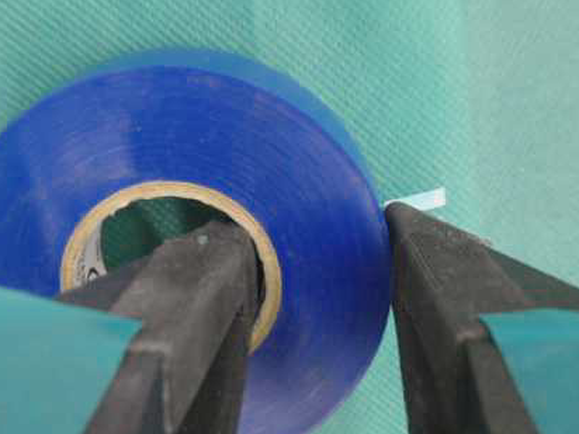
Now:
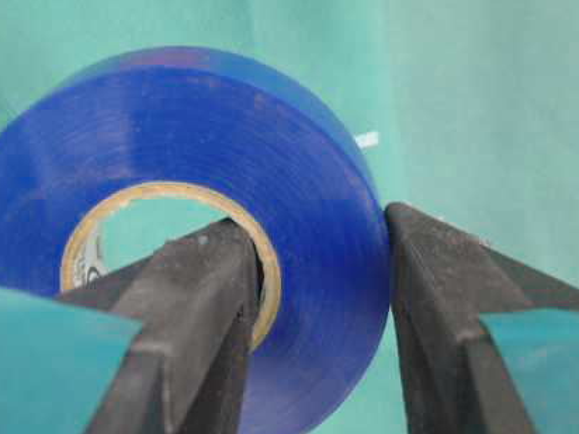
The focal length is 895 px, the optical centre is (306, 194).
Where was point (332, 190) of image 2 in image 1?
moved
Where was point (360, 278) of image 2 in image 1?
moved
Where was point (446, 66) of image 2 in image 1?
[551, 87]
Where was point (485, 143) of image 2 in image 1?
out of view
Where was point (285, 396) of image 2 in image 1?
moved
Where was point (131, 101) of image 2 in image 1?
moved
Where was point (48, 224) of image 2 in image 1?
moved
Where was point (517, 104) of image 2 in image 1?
out of view
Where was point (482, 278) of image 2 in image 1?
on the gripper
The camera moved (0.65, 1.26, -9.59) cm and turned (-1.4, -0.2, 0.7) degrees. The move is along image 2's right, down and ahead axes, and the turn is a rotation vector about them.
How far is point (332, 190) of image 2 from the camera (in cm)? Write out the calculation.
Same point in image 1: it moved, so can't triangulate
Estimated depth ≈ 14.2 cm
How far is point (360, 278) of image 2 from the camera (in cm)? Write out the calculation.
Same point in image 1: it moved, so can't triangulate
Estimated depth ≈ 14.8 cm
